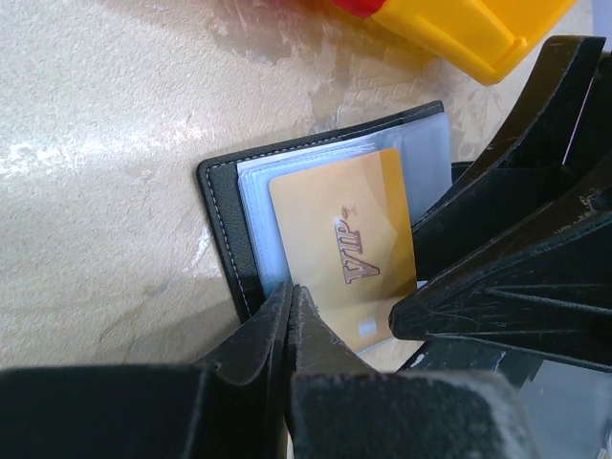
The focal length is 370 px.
Which way the yellow bin near (483, 35) moves to reach the card holder near (217, 172), left or right in the image: left.
Vertical direction in the photo, the yellow bin near (483, 35) to the card holder near (217, 172): down.
